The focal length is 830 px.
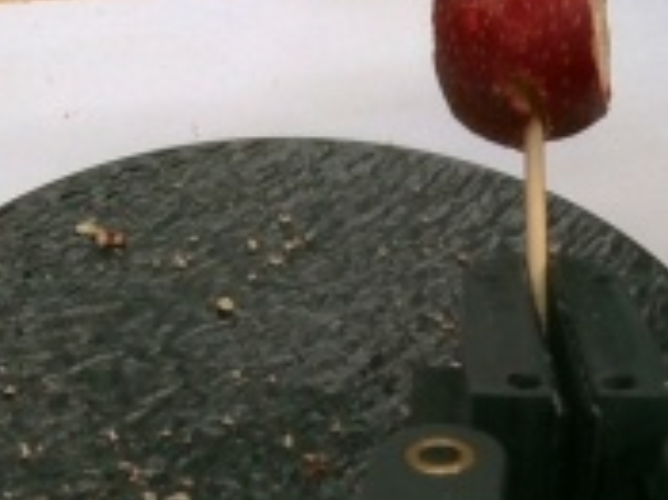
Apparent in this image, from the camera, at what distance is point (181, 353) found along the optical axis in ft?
0.697

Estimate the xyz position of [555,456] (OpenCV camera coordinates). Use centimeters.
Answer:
(2.1, 2.0, 7.6)

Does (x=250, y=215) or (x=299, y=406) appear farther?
(x=250, y=215)

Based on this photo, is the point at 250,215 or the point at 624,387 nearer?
the point at 624,387

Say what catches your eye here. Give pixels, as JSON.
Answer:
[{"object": "skewer", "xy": [536, 215]}]

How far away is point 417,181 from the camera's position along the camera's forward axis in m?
0.271

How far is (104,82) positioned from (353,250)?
0.157 m

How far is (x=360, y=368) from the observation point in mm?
214

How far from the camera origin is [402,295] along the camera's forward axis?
0.237 m

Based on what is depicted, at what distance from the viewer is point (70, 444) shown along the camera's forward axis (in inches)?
7.29

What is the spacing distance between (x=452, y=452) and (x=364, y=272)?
172 mm

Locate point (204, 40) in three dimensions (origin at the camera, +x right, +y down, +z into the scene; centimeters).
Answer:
(-5.7, -9.6, 39.5)

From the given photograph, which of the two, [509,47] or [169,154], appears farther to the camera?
[169,154]

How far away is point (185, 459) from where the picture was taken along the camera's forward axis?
186mm

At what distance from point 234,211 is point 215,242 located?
0.047 feet

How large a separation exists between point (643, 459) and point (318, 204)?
0.640ft

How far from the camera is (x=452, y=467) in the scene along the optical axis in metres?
0.069

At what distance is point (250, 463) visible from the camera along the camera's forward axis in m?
0.187
